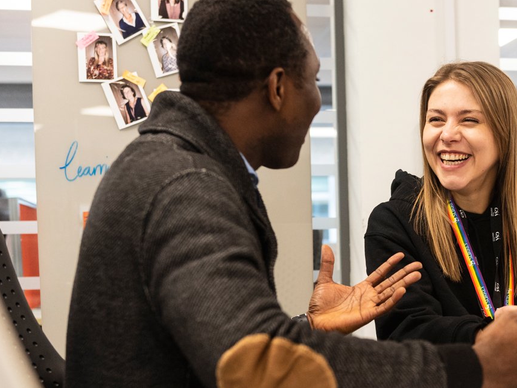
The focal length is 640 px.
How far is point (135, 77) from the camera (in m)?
2.527
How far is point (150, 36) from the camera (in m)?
2.540
